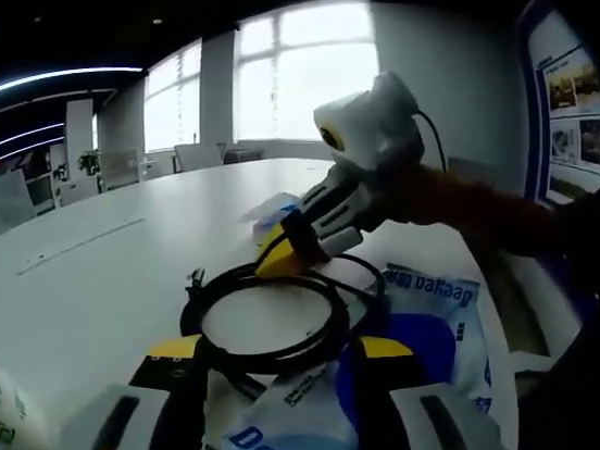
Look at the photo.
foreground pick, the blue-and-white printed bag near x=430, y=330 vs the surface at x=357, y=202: the blue-and-white printed bag near x=430, y=330
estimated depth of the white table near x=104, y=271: 204 mm
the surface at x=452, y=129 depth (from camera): 1630 mm
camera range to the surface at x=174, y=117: 3170 mm
